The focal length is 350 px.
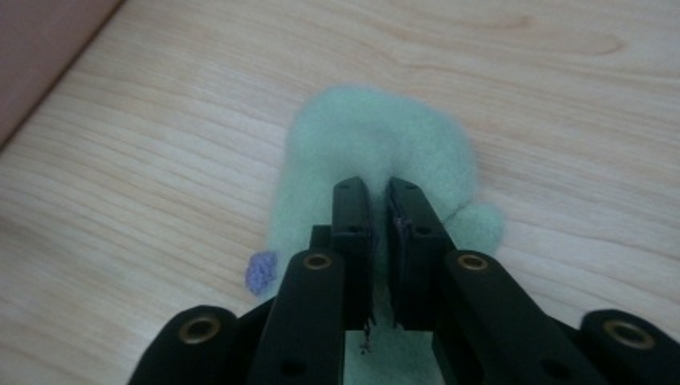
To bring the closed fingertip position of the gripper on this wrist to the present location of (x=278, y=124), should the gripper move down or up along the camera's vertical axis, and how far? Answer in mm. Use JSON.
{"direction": "up", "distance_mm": 37}

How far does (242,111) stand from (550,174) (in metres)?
0.135

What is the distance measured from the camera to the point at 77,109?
6.60 inches

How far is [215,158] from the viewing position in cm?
15.3

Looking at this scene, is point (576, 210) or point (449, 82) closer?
point (576, 210)

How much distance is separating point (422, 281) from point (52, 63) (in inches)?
7.87

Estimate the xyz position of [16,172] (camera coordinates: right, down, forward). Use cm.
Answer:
(-14.6, -0.9, 15.7)

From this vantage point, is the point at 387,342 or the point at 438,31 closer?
the point at 387,342

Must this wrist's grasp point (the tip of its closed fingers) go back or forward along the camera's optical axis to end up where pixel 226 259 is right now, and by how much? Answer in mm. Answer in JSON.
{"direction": "forward", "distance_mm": 24}

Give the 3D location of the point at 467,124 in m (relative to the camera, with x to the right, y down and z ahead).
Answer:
(0.056, -0.029, 0.151)

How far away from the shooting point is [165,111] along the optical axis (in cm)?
16.4

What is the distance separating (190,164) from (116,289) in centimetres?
5.7

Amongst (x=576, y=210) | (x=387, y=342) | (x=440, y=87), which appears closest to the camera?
(x=387, y=342)

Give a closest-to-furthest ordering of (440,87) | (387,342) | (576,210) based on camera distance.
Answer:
(387,342) → (576,210) → (440,87)

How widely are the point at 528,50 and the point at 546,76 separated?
0.016 meters

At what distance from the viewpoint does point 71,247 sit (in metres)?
0.142

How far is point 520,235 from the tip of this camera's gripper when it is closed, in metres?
0.064

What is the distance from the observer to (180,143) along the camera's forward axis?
15.7cm

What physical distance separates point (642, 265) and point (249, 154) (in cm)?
15.8

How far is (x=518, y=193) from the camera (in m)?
0.138

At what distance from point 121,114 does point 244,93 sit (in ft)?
0.197

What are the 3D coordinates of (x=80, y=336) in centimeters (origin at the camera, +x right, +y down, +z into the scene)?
(-9.7, 5.4, 12.9)

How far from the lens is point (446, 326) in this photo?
0.207 ft

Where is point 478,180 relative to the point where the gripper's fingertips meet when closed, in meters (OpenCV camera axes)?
(0.048, -0.011, 0.029)

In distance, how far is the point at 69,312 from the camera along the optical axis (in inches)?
5.23

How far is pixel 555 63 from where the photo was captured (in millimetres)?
160
